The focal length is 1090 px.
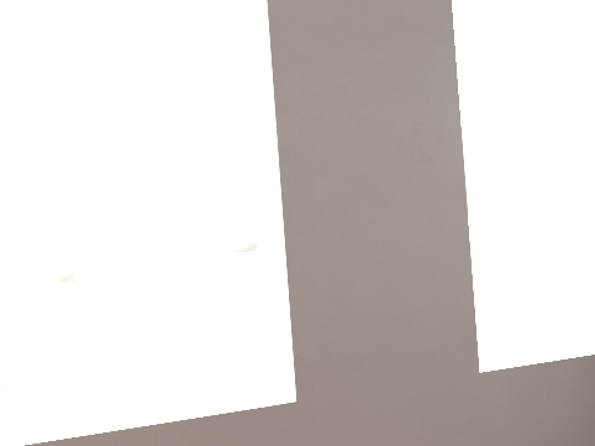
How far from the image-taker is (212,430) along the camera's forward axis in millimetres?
5531

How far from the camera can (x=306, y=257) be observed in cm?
588

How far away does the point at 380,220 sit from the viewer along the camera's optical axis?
6.15 meters

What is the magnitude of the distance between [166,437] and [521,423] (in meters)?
2.35

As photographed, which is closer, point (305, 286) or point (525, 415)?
point (305, 286)

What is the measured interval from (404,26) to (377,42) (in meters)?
0.23

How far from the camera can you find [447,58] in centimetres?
648

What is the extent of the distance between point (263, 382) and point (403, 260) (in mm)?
12679

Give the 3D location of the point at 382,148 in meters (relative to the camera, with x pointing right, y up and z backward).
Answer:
(0.48, 0.42, -6.19)

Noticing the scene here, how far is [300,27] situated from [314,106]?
43 centimetres

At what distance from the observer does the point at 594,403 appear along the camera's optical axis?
6929mm

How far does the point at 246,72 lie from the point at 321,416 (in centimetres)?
193

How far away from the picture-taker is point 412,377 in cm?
620

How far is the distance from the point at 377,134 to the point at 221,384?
42.9 ft

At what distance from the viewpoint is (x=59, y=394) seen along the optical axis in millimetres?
19213

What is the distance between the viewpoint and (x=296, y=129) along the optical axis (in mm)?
5909

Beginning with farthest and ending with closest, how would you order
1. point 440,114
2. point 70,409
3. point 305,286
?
point 70,409, point 440,114, point 305,286

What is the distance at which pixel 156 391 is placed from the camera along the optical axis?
61.0ft

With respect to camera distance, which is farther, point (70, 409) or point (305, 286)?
point (70, 409)

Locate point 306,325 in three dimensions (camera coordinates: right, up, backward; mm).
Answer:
(51, -549, -5857)

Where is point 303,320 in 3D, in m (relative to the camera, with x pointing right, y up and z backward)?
(0.03, -0.52, -5.85)

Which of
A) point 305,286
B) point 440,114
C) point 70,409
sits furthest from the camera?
point 70,409
